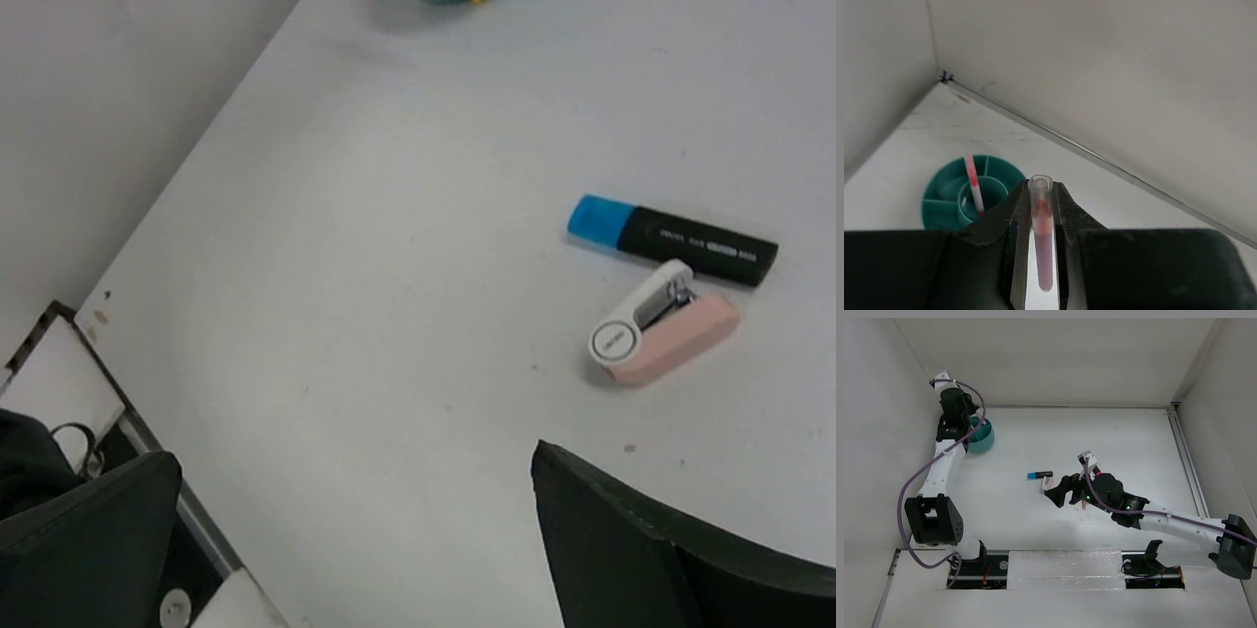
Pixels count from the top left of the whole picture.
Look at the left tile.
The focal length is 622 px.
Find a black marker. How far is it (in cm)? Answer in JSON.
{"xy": [687, 241], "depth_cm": 31.4}
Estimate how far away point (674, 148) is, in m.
0.352
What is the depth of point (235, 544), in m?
0.423
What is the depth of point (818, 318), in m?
0.284
